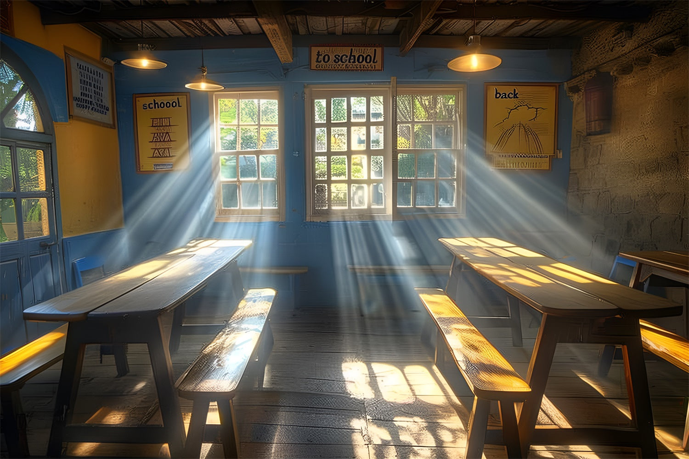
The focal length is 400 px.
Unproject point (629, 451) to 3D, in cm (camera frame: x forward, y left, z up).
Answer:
(228, -161, -126)

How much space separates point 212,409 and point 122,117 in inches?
161

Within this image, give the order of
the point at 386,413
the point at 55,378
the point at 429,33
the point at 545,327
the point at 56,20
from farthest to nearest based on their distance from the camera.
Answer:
the point at 429,33
the point at 56,20
the point at 55,378
the point at 386,413
the point at 545,327

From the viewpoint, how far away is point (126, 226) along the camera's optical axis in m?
5.25

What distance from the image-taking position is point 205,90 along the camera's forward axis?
416 cm

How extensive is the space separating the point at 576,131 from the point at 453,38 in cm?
192

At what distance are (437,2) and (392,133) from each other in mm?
1591

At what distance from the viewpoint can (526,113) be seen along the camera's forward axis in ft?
16.7

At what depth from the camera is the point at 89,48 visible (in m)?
4.58

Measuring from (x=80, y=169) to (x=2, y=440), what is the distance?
294cm

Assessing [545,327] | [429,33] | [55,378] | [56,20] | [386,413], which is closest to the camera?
[545,327]

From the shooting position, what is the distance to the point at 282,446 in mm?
2301

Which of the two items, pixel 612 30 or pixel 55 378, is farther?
pixel 612 30

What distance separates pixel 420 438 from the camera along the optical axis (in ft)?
7.77

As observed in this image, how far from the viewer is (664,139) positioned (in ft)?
12.5

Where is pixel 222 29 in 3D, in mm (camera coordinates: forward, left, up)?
(4676, 1413, 2323)

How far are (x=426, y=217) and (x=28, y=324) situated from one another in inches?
171

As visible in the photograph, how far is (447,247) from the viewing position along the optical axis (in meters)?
3.87

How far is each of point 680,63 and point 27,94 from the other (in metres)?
5.99

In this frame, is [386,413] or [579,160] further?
[579,160]

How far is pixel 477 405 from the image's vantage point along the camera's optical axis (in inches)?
77.9

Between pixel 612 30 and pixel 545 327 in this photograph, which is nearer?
pixel 545 327

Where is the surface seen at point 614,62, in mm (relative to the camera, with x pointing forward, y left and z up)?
(4418, -2954, 1828)
